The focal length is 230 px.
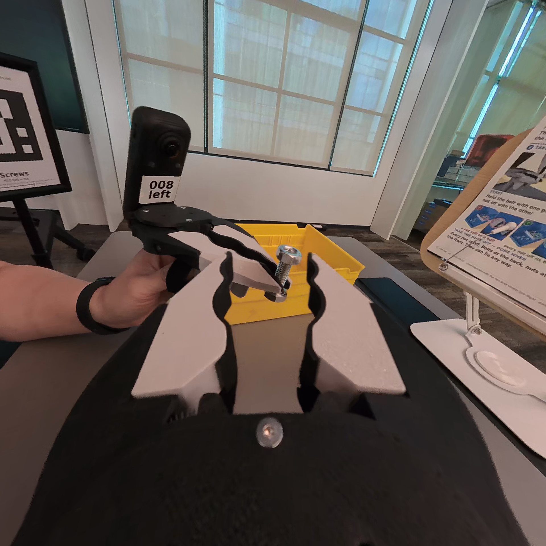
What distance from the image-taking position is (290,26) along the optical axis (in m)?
2.233

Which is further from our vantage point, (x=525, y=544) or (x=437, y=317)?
(x=437, y=317)

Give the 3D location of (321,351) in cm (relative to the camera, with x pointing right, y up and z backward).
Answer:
(1.5, -2.5, -7.2)

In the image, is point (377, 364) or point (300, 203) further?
point (300, 203)

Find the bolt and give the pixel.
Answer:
[283,273]

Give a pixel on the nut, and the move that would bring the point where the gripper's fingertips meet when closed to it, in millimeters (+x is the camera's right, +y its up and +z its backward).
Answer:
(289, 254), offset (12, -2, -2)

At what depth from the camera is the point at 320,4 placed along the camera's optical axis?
2211mm

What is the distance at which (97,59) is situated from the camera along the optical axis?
1.943 meters

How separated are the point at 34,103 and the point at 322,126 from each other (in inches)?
110.74

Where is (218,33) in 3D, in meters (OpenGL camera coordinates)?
(-0.506, 2.216, -2.117)

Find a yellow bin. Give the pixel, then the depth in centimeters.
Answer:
(334, 256), 46.8 centimeters

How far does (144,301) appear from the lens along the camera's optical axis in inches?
8.51

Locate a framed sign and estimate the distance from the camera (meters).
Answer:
[20, 148], 0.583 meters

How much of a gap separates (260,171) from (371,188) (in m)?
1.648

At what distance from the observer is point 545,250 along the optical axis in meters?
0.273

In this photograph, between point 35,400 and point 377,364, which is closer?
point 377,364

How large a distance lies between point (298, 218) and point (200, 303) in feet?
10.541

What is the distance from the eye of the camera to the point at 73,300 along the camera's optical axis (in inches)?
10.65

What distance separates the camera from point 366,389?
0.062m

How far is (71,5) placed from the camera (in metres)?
1.650
